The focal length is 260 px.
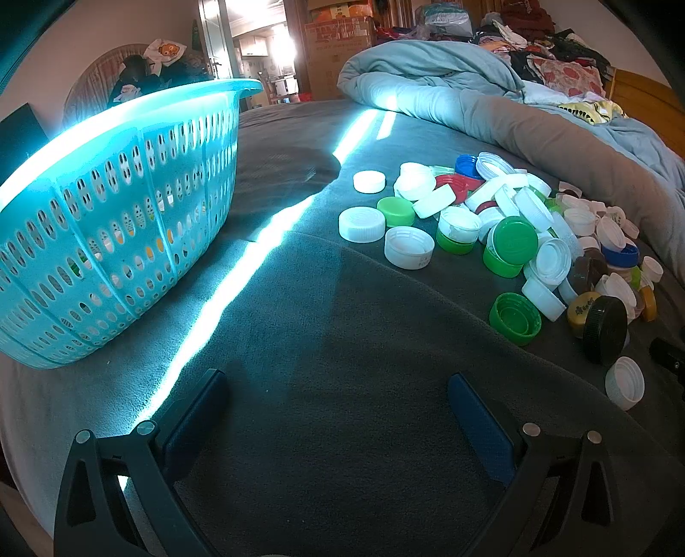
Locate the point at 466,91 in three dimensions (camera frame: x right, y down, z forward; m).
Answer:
(0.277, -0.440, 0.390)

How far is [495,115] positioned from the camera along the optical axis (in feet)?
1.101

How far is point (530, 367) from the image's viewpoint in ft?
0.314

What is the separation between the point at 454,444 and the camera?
8.1 centimetres

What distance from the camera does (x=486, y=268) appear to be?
0.474ft

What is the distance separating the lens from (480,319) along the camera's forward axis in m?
0.118

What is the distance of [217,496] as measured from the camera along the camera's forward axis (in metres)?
0.070

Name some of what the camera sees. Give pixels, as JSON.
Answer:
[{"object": "basket", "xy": [107, 206]}]

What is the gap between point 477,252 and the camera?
0.517 ft

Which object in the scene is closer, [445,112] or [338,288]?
[338,288]

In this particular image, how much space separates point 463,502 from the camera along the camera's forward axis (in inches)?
2.55

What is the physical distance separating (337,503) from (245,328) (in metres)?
0.089

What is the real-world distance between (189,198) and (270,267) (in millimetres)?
62

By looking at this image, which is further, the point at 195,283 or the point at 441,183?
the point at 441,183

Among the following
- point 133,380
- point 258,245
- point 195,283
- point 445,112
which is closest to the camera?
point 133,380

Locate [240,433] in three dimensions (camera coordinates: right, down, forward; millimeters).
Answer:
(-39, 55, 89)

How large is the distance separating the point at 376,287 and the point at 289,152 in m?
0.308

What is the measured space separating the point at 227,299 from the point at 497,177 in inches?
8.45
